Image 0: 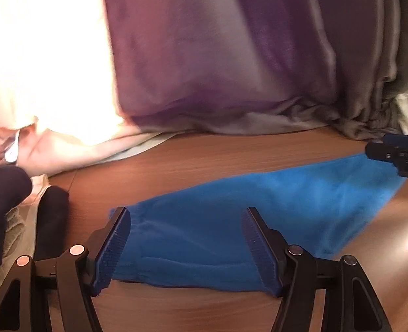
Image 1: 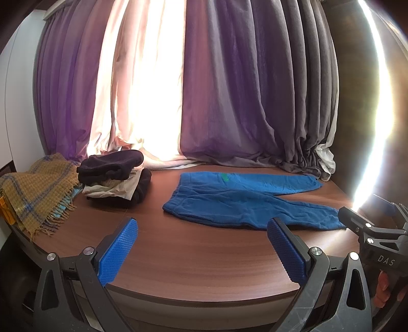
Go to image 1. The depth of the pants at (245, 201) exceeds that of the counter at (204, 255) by 16.5 cm.
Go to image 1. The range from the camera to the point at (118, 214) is 44.1 cm.
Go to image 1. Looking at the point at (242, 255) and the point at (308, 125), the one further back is the point at (308, 125).
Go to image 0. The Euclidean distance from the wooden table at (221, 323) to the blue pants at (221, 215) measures 15.6 cm.
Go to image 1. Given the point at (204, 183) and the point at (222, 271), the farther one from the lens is the point at (204, 183).
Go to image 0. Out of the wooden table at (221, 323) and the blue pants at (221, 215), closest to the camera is the wooden table.
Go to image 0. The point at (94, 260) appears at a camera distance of 6.5 cm.
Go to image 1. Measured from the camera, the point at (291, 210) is 45.5 cm away.
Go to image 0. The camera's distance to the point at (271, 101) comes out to 43.4 cm.
